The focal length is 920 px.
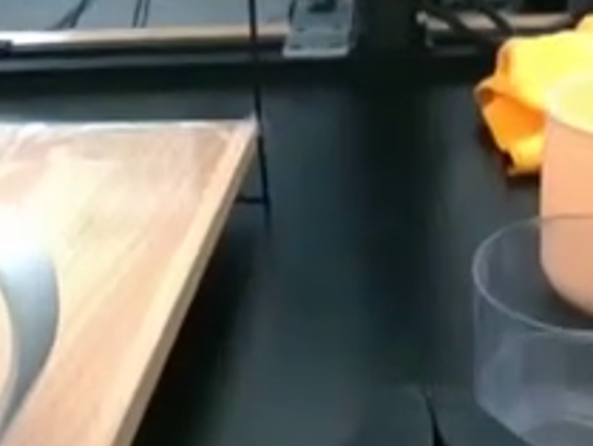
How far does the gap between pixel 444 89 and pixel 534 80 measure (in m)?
0.112

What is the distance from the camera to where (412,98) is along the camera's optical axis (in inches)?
26.11

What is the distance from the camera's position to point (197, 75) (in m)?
0.730

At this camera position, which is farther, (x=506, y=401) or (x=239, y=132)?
(x=239, y=132)

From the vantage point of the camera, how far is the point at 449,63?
2.307 ft

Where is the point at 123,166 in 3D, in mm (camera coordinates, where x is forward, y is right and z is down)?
(477, -87, -28)

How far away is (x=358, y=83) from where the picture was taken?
69.6cm

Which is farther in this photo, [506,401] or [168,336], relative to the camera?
[168,336]

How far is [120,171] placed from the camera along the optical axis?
0.470 m

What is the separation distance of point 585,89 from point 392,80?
30.3 cm

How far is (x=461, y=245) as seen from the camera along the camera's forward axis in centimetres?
46.1

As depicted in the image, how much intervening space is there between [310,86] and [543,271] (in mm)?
423

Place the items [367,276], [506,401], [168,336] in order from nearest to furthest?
[506,401] < [168,336] < [367,276]

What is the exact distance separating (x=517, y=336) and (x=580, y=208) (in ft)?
0.419

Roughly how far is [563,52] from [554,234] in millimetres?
319

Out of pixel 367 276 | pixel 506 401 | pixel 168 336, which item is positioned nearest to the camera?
pixel 506 401

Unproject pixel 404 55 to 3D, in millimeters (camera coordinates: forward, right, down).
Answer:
(713, 84, -128)

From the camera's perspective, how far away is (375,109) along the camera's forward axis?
64.3 cm

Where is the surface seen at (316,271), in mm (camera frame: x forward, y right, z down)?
(447, 10, 24)

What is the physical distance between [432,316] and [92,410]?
171mm

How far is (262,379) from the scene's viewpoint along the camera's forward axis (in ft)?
1.219

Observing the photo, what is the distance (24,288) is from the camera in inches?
7.83

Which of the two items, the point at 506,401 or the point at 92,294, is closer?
the point at 506,401
